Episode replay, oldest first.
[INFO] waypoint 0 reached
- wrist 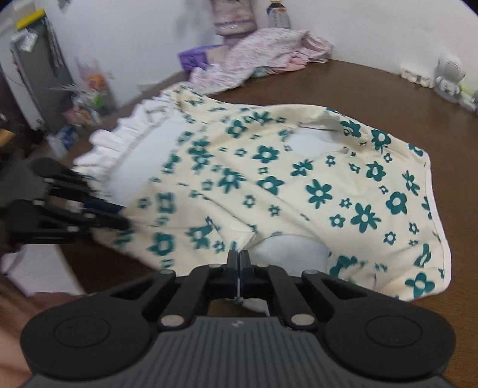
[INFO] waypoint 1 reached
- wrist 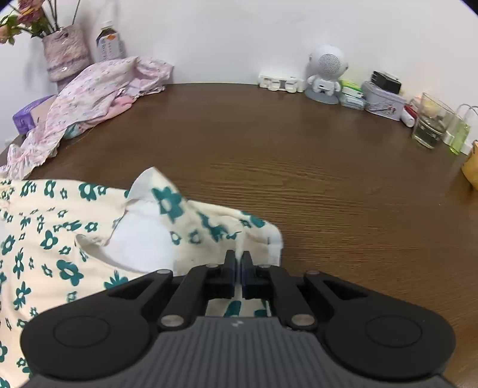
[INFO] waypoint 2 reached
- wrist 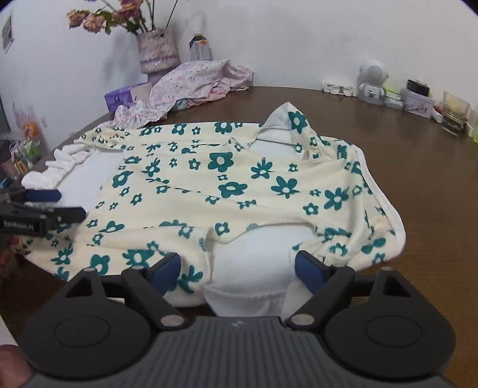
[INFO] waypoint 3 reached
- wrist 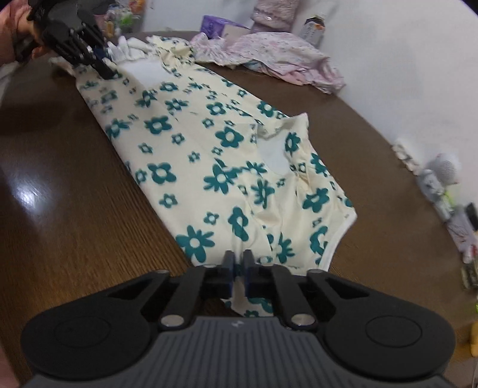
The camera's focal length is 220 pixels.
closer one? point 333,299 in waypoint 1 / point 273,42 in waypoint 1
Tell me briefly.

Looks like point 333,299 in waypoint 1.

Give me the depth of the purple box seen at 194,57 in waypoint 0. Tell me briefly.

Roughly 0.56 metres from the viewpoint.

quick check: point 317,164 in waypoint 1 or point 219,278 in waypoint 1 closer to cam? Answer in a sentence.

It's point 219,278 in waypoint 1.

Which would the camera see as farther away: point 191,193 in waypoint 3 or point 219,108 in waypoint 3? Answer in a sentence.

Point 219,108 in waypoint 3 is farther.

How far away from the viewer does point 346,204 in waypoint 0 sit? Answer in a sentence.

I'd estimate 0.21 metres.

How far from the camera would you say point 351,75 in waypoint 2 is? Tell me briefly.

Somewhere near 0.54 metres.

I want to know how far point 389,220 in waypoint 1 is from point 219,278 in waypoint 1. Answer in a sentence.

That's roughly 0.22 metres.

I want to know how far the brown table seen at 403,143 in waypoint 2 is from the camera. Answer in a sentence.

I'd estimate 0.32 metres.

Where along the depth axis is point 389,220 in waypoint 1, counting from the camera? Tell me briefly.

Close to 0.22 metres.

